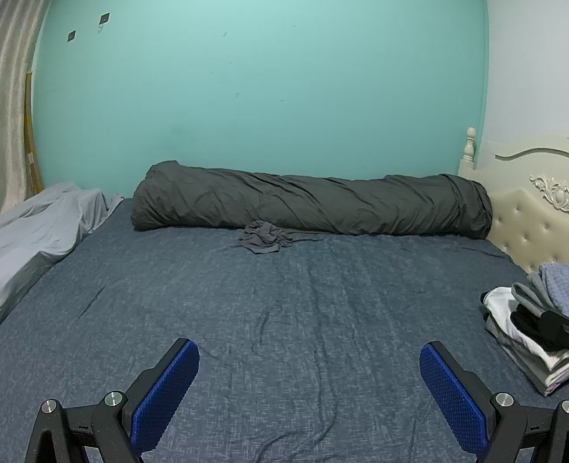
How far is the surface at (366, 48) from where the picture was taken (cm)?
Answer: 110.1
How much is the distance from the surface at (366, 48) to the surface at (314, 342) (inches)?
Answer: 53.3
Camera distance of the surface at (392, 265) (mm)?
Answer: 934
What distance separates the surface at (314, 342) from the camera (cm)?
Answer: 59.5
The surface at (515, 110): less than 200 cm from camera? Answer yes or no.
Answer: yes
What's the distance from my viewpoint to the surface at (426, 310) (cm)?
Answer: 70.0
